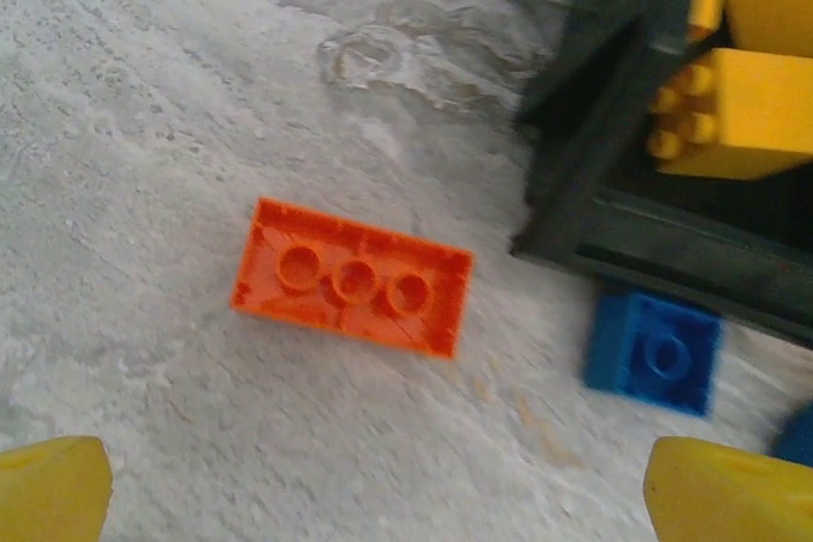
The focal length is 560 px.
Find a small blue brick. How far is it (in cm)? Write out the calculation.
Position in the image: (654, 352)
Edge pixels: (640, 400), (667, 299)
Apparent size = √((667 - 640)² + (400 - 299)²) = 105 px
Actual size ≈ 3.2 cm
Distance = focal length × actual size / apparent size = 560 × 3.2 / 105 = 17.1 cm
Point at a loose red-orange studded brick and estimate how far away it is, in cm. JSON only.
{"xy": [351, 294], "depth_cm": 15.7}
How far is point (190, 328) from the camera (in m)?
0.167
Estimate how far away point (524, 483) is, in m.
0.177
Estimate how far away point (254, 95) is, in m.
0.180
